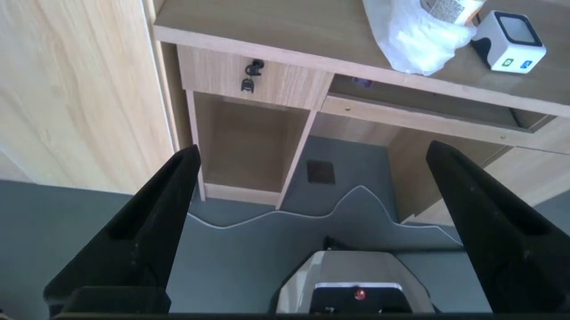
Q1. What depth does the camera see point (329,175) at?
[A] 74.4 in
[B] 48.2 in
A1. B

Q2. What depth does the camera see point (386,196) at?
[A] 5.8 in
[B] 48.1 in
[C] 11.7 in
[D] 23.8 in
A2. B

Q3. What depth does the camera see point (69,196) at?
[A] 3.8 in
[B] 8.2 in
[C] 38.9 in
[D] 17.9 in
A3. C

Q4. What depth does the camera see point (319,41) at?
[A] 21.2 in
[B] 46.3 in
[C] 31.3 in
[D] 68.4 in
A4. A

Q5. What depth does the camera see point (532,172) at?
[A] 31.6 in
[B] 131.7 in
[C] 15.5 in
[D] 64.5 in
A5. A

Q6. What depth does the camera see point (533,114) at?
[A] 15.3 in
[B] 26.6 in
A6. B

